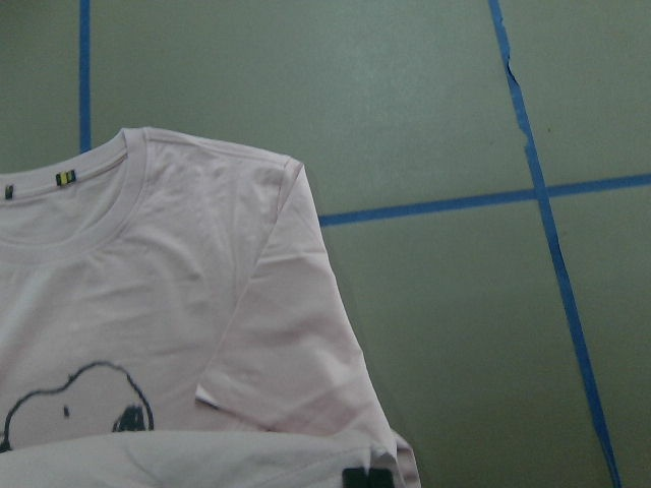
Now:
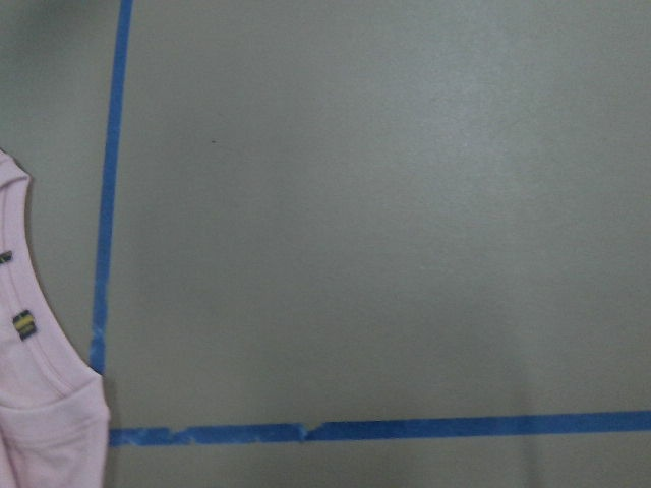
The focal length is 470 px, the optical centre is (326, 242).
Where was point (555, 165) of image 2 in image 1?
[395, 62]
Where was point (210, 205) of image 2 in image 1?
[161, 98]
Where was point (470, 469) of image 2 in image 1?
[344, 244]
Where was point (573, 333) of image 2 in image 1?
[405, 162]
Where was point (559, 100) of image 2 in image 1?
[397, 21]
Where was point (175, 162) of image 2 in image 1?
[132, 69]
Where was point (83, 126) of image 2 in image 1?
[58, 47]
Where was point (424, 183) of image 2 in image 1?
[311, 77]
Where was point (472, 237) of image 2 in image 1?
[343, 109]
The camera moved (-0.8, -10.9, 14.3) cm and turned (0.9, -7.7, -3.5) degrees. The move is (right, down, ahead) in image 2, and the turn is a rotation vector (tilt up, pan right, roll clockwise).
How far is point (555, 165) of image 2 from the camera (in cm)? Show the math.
Same point in image 1: (395, 62)
Lens distortion: small
Corrected for the turn = (395, 62) rotated by (-0.9, 7.7, 3.5) degrees = (472, 72)
Shift in y = 72 - 165 = -93 px
Pixels from centre = 72 - 242 = -170 px
Depth = (focal length * move down - pixels from centre * move ahead) / shift = (470 * (-10.9) - (-170) * 14.3) / (-93) = (-5123 - (-2431)) / (-93) = -2692 / (-93) = 28.9 cm
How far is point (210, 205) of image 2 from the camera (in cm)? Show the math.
Same point in image 1: (161, 98)
Lens distortion: small
Corrected for the turn = (161, 98) rotated by (-0.9, 7.7, 3.5) degrees = (238, 103)
Shift in y = 103 - 205 = -102 px
Pixels from centre = 103 - 242 = -139 px
Depth = (focal length * move down - pixels from centre * move ahead) / shift = (470 * (-10.9) - (-139) * 14.3) / (-102) = (-5123 - (-1987.7)) / (-102) = -3135.3 / (-102) = 30.7 cm
